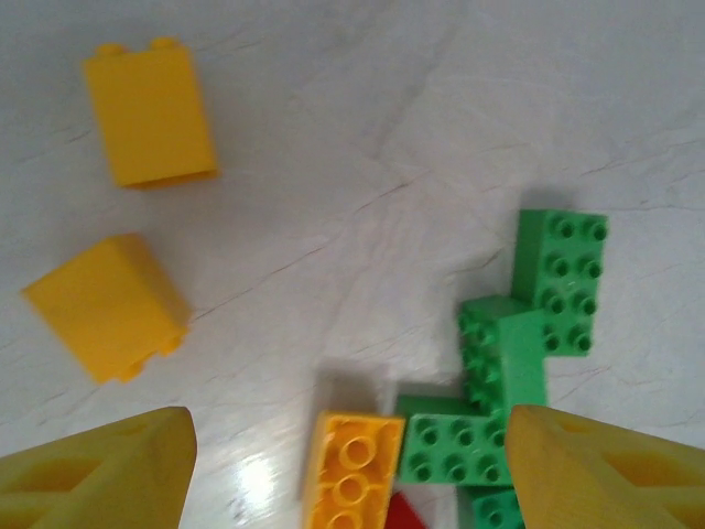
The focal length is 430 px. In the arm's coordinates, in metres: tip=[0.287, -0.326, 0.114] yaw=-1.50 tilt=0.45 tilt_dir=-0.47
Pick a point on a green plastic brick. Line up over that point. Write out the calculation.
Green plastic brick: at (559, 243)
Spot straight below the gripper: (295, 334)
Gap right in the picture ≈ 0.110 m
Gap up in the picture ≈ 0.038 m
Picture right, in the arm's axes = (cos(yaw), sin(yaw)) = (cos(-1.50), sin(-1.50)) = (0.071, -0.997)
Picture up, in the arm's axes = (-sin(yaw), cos(yaw)) = (0.997, 0.071)
Move = gap right * picture right + gap up * picture up = 0.110 * (0.071, -0.997) + 0.038 * (0.997, 0.071) = (0.046, -0.107) m
Goal = tip + move = (0.287, -0.326) + (0.046, -0.107) = (0.333, -0.433) m
Length of the move = sqrt(0.046^2 + (-0.107)^2) = 0.116 m
Lined up already (within 0.02 m)? 0.116 >= 0.02, so no
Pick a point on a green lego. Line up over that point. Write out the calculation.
Green lego: at (500, 327)
Spot straight below the gripper: (295, 334)
Gap right in the picture ≈ 0.077 m
Gap up in the picture ≈ 0.006 m
Picture right, in the arm's axes = (cos(yaw), sin(yaw)) = (cos(-1.50), sin(-1.50)) = (0.071, -0.997)
Picture up, in the arm's axes = (-sin(yaw), cos(yaw)) = (0.997, 0.071)
Move = gap right * picture right + gap up * picture up = 0.077 * (0.071, -0.997) + 0.006 * (0.997, 0.071) = (0.011, -0.076) m
Goal = tip + move = (0.287, -0.326) + (0.011, -0.076) = (0.298, -0.402) m
Length of the move = sqrt(0.011^2 + (-0.076)^2) = 0.077 m
Lined up already (within 0.02 m)? 0.077 >= 0.02, so no
